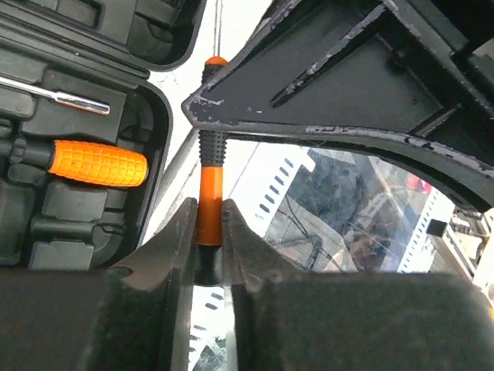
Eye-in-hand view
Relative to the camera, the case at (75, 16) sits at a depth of 21 centimeters.
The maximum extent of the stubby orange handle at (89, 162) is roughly 6 centimeters.
